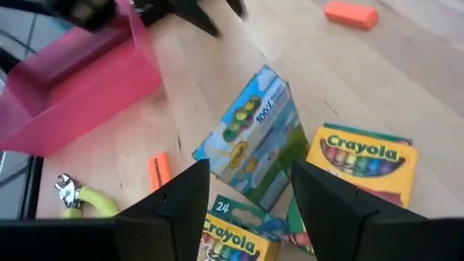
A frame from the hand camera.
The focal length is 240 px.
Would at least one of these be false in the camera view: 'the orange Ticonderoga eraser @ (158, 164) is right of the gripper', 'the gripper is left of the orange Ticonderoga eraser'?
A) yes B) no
A)
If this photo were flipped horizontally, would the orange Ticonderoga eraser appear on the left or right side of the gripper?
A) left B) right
B)
